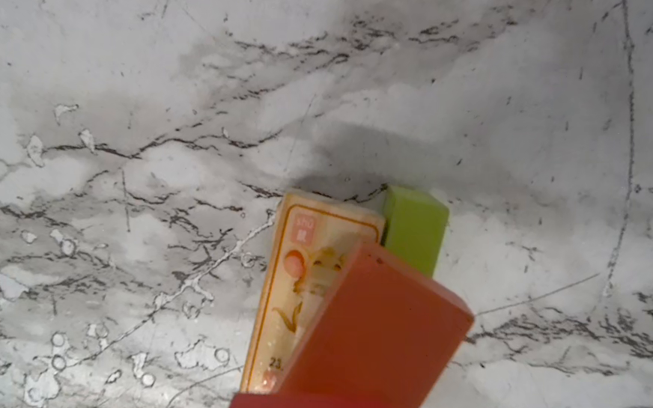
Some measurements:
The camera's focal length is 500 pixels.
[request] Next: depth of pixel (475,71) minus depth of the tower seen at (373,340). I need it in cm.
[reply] approx. 4.9 cm
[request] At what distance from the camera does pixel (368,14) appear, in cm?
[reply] approx. 16.0 cm
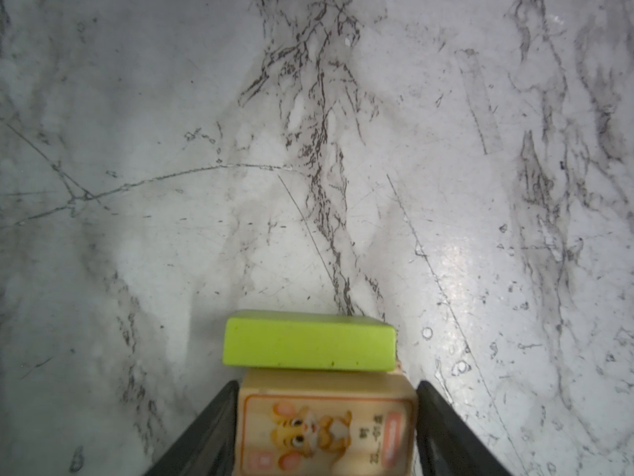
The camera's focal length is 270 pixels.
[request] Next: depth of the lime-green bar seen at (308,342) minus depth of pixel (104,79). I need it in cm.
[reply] approx. -3.8 cm
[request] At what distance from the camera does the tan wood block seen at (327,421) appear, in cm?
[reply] approx. 8.1 cm
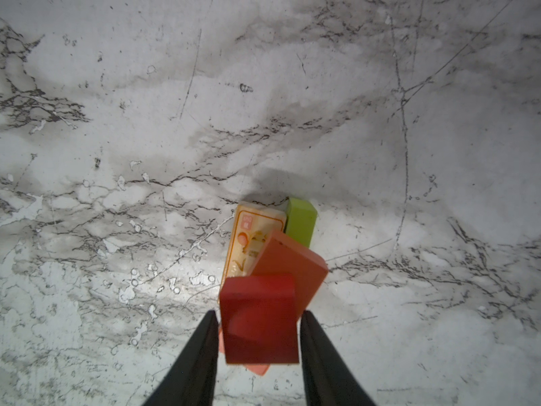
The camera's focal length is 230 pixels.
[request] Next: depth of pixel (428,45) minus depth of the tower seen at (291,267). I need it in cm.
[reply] approx. 3.7 cm
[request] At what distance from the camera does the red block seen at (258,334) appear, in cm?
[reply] approx. 8.9 cm
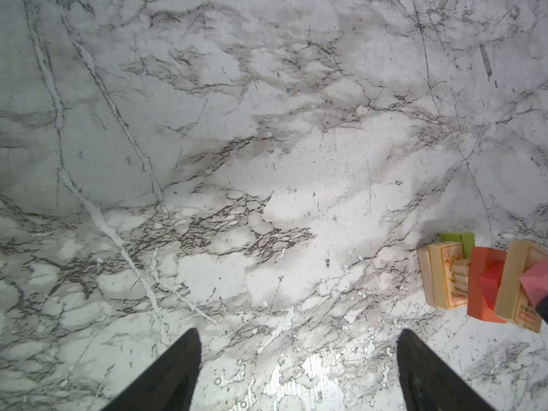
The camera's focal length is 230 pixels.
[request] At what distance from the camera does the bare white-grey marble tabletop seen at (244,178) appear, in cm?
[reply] approx. 22.0 cm
